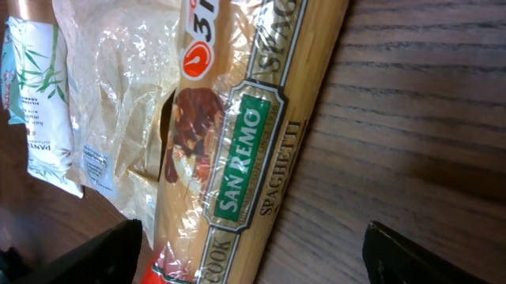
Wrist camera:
How far ahead of the fingertips is the teal packet seen at <13, 99>, measured along the gripper's pointing direction? Measure in millimetres.

184

sideways offset the teal packet seen at <13, 99> vs gripper
Measure in millimetres. Positive means right.

-247

I'm aiming for the long packet seen at <37, 35>: left or right from here?

left

How far should the end effector advance along its axis to be level with the long packet seen at <37, 35>? Measure in millimetres.

160

